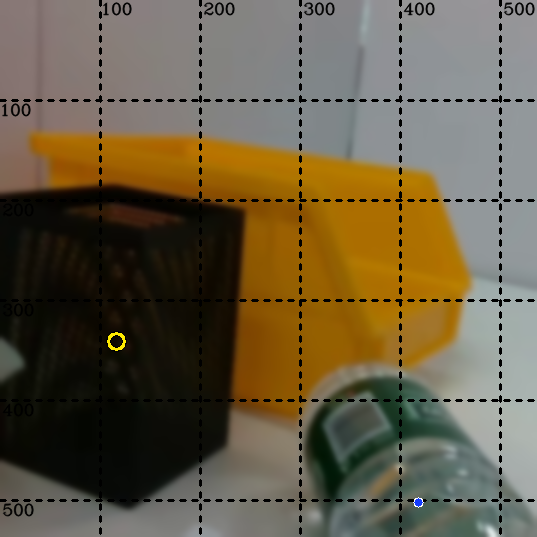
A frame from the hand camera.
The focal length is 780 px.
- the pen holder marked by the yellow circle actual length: 14.3 cm
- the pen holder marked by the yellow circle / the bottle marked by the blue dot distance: 12.7 cm
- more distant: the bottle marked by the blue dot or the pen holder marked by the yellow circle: the pen holder
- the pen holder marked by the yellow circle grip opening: 9.0 cm
